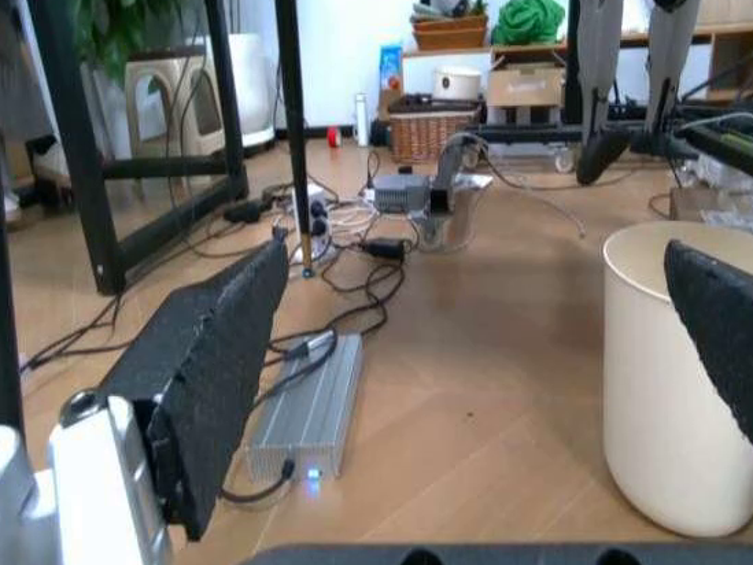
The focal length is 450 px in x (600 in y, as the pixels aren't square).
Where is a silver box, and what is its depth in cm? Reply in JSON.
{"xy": [303, 424], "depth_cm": 69.1}
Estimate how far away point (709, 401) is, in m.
0.47
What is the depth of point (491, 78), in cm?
207.8
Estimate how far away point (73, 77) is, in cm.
107.1
